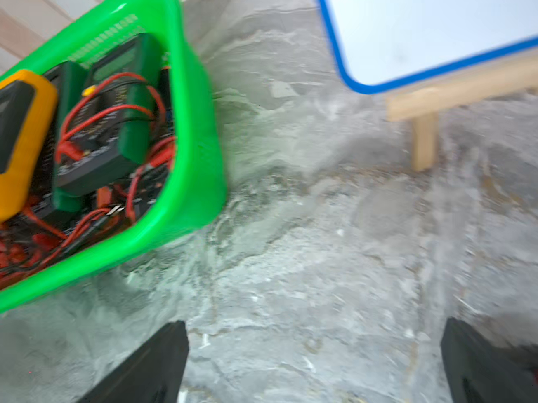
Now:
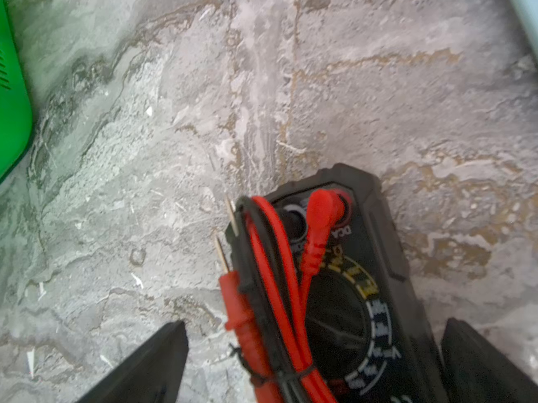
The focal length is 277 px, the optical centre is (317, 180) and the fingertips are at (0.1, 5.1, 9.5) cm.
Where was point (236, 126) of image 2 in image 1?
[420, 273]
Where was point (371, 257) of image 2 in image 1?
out of view
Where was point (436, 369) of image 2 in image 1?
out of view
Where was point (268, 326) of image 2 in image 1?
out of view
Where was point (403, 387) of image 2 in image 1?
out of view
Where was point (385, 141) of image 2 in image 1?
out of view
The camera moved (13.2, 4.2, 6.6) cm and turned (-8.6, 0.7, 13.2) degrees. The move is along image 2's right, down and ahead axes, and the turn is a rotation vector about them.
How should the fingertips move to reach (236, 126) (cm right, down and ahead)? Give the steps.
Match in image 1: (420, 273)
Lens distortion: small
Without the rotation = (420, 273) rotated by (8.6, -0.7, -13.2) degrees = (426, 204)
Parallax in x = 426 - 236 = 190 px
Pixels from centre = 426 - 317 = 109 px
Depth = (focal length * move right - pixels from centre * move ahead) / parallax = (277 * 13.2 - 109 * 6.6) / 190 = (3656.4 - 719.4) / 190 = 2937 / 190 = 15.5 cm
Right of the camera ≈ -4.5 cm
Down from the camera ≈ -2.8 cm
From the fingertips = (right, down, depth) - fingertips = (-4.5, -2.8, 15.5) - (0.1, 5.1, 9.5) = (-4.6, -7.9, 6.0) cm
Is that point where the fingertips would close? no
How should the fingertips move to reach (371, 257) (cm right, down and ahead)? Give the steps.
Match in image 1: out of view, so can't triangulate
Depth by eye ≈ 9.0 cm
Right of the camera ≈ 1.8 cm
Down from the camera ≈ 2.3 cm
From the fingertips = (right, down, depth) - fingertips = (1.8, 2.3, 9.0) - (0.1, 5.1, 9.5) = (1.7, -2.8, -0.5) cm
Is that point where the fingertips would close? no
